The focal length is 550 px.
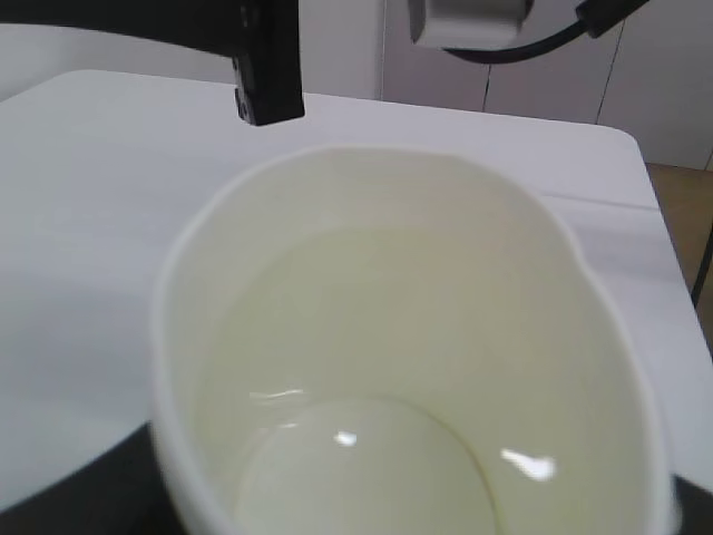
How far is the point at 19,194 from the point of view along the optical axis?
1.227 feet

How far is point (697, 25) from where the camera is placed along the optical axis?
161.5cm

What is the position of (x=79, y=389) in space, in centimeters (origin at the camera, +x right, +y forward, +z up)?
(-12.0, 24.0, -6.1)

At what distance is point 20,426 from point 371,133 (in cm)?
32.6

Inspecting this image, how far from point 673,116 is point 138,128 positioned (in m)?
1.80

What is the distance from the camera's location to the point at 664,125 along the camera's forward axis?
5.892ft

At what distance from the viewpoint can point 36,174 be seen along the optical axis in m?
0.40

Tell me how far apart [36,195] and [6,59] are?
24.7 cm

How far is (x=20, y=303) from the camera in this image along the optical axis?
285 mm

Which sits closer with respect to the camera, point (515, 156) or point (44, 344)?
point (44, 344)

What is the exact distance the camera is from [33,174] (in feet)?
1.30

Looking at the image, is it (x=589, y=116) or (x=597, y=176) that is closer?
(x=597, y=176)

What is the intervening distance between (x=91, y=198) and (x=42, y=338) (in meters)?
0.13

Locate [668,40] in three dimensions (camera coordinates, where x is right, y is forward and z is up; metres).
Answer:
(0.937, 1.659, 0.626)

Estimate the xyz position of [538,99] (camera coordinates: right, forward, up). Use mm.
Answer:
(611, 1851, 502)

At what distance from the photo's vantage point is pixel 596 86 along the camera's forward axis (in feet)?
5.86

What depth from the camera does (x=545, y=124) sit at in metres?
0.48

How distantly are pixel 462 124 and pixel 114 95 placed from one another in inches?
12.90

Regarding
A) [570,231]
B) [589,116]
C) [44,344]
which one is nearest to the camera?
[44,344]

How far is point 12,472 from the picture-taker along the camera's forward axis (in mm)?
209

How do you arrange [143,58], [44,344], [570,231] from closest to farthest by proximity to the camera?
[44,344] < [570,231] < [143,58]

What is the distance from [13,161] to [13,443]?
0.882 ft

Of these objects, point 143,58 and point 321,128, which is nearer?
point 321,128
